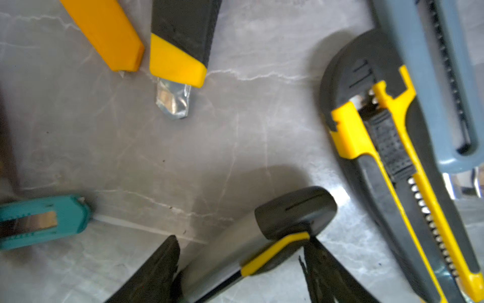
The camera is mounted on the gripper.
Scanning the photo from top to bottom, which of the yellow-and-black utility knife at 393,157 or the art knife at 282,223 would you reach last?
the art knife
For someone standing behind the camera and facing the same way, is the yellow-and-black utility knife at 393,157 to their left or right of the art knife at 282,223?
right
After a quarter turn counterclockwise, is the art knife at 282,223 below or above the yellow-and-black utility knife at 393,157?
below
